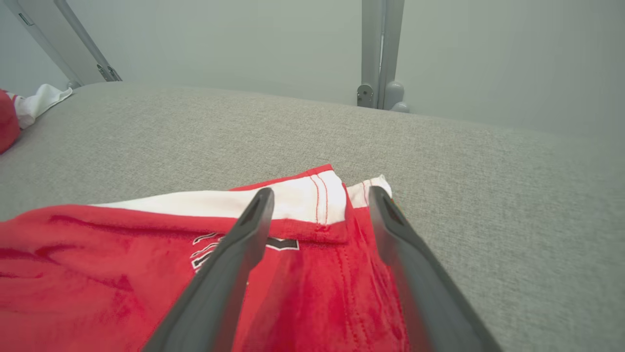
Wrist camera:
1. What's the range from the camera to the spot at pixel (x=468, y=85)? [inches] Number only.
16.9
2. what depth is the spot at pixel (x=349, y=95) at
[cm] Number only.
55.0
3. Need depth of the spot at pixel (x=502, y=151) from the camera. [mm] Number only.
180
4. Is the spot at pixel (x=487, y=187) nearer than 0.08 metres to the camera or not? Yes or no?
No.
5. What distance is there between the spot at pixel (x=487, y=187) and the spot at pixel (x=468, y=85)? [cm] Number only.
36.0
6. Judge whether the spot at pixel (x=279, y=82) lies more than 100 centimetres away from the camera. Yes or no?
No.
